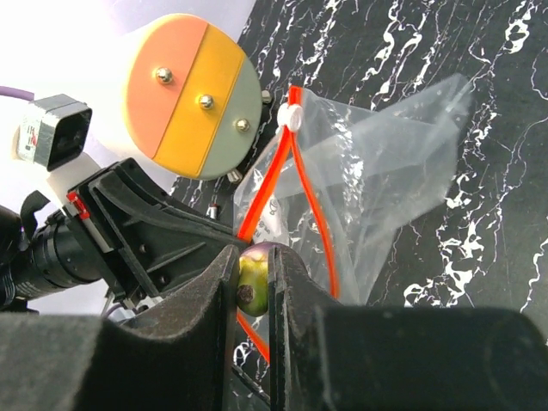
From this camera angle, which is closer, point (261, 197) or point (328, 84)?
point (261, 197)

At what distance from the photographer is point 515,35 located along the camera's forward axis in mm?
422

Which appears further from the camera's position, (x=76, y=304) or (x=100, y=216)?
(x=76, y=304)

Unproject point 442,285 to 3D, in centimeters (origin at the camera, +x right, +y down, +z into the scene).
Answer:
(17.8, 8.5, 39.0)

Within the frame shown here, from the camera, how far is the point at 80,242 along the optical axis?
0.26 meters

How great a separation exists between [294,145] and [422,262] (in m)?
0.24

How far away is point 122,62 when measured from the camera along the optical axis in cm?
50.0

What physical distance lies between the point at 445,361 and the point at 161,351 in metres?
0.03

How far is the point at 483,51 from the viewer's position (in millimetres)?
442

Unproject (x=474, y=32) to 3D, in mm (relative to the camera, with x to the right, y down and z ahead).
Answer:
(248, -215, 458)

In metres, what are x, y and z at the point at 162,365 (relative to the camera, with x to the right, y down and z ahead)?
(-0.014, 0.020, 0.046)

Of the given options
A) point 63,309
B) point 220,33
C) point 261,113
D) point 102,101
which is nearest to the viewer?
point 102,101

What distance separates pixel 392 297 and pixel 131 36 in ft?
1.62

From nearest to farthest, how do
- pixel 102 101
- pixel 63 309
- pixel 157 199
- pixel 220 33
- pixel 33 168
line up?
pixel 33 168
pixel 157 199
pixel 102 101
pixel 220 33
pixel 63 309

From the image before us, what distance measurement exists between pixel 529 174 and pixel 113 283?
15.57 inches

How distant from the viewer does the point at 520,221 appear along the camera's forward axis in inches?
14.23

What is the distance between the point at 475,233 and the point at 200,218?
28.4 cm

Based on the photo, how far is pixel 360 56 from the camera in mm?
571

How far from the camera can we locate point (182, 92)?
538 mm

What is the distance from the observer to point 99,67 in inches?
21.43

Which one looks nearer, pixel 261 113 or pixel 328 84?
pixel 328 84

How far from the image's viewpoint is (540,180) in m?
0.36

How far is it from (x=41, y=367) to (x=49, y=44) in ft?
2.52
